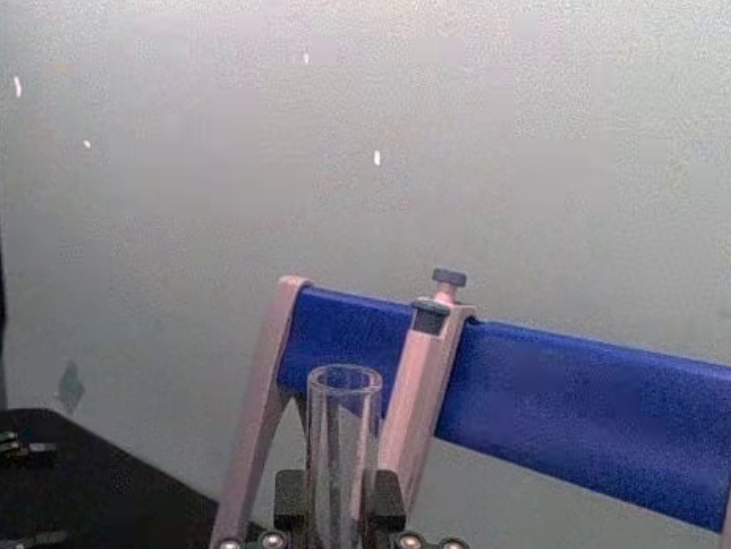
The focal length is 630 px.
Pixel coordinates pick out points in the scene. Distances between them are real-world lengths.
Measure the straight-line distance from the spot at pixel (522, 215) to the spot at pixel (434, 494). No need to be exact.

approximately 23 centimetres

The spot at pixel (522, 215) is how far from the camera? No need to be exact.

approximately 44 centimetres

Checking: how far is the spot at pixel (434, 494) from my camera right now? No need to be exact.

approximately 49 centimetres

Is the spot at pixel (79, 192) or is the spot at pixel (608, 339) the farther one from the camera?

the spot at pixel (79, 192)

